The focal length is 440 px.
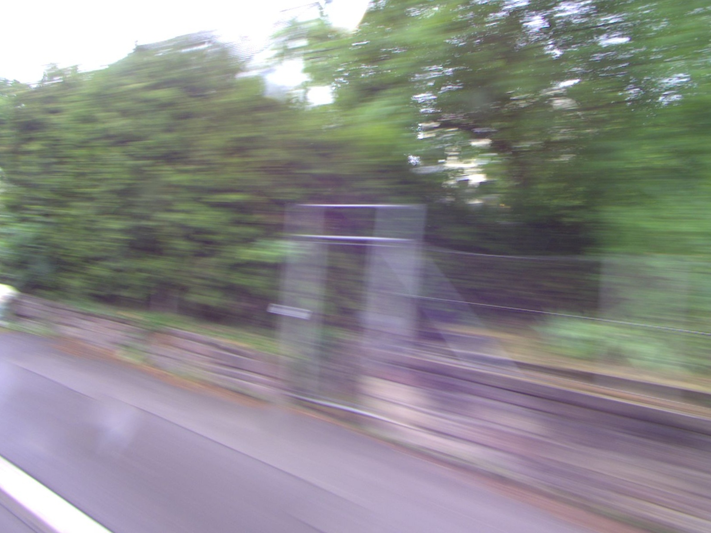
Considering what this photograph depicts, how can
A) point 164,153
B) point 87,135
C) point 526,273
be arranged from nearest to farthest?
point 164,153 → point 87,135 → point 526,273

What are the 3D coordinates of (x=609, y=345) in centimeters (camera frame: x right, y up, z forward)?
(347, -104, 591)

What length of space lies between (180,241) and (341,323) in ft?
7.59

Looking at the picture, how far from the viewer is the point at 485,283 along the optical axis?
8851 mm

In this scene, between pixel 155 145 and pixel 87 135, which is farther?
pixel 87 135

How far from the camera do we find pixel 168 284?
577 cm

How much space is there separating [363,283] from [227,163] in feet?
8.34

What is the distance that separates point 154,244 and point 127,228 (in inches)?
20.4

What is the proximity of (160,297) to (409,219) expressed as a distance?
4026mm

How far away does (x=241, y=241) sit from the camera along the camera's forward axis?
516cm

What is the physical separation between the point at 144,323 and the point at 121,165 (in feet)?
6.70

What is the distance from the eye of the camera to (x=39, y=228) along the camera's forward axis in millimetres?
6798

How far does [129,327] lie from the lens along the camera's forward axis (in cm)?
603

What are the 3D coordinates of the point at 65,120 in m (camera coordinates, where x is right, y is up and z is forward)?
(-4.57, 2.21, 7.06)

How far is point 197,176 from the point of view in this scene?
210 inches

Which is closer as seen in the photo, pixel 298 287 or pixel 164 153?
pixel 298 287

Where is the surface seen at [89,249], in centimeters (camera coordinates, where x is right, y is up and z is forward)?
(-376, 23, 626)

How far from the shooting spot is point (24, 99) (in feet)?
23.2

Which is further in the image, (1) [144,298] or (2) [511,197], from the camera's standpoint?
(2) [511,197]

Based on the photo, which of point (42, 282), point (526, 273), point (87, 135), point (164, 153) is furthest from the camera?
point (526, 273)

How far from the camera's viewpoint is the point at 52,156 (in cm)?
672

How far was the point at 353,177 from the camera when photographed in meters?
5.72

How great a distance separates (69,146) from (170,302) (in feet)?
8.83
